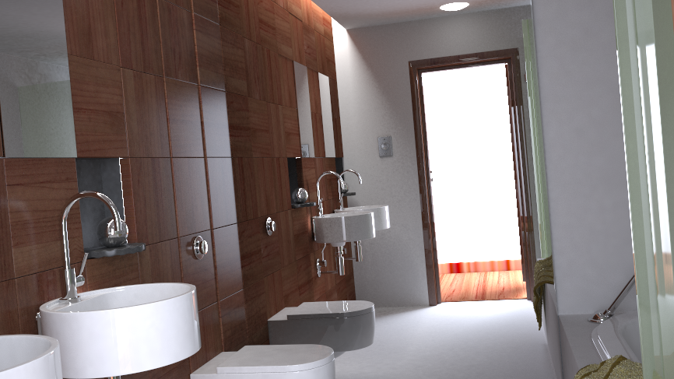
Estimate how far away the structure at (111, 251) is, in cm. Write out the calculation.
Endpoints: (84, 252), (145, 245)
Physical size ≈ 20.0 cm
Size in pixels = √((145 - 84)² + (252 - 245)²) = 61 px
Focal length ≈ 690 px
Depth = focal length · physical size / size in pixels = 690 · 20.0 / 61 = 226.2 cm
